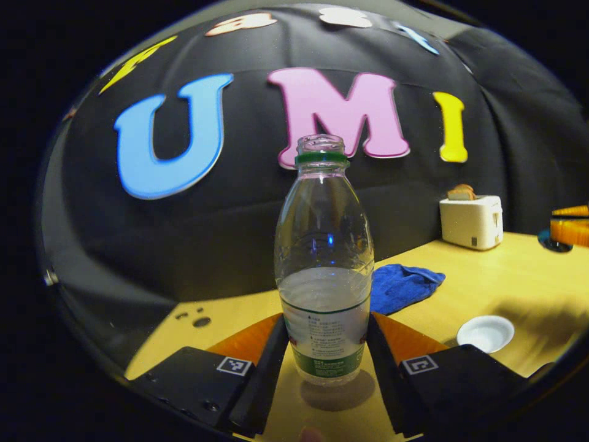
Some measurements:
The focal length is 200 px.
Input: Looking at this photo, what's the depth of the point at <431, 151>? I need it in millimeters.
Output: 466
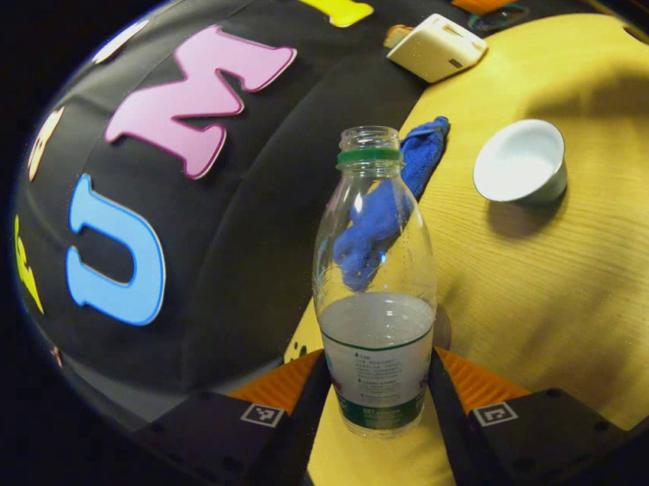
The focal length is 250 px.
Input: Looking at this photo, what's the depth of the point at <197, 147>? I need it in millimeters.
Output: 390
